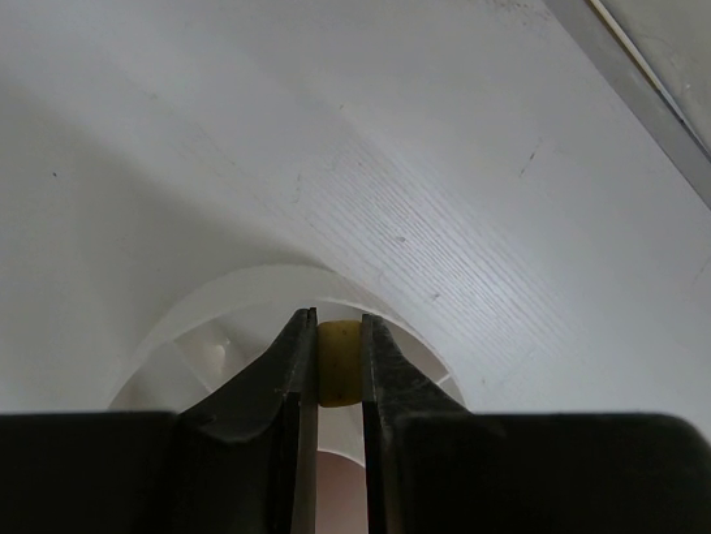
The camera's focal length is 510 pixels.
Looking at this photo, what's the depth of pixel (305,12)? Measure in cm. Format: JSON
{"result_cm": 24.8}
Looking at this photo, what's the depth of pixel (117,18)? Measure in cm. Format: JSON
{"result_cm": 23.2}
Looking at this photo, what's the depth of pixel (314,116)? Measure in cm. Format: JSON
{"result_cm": 25.8}
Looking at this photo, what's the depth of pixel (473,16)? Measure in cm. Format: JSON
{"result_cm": 26.5}
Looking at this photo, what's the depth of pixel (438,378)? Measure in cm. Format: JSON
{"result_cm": 19.5}
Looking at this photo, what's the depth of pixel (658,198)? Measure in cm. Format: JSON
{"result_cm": 31.0}
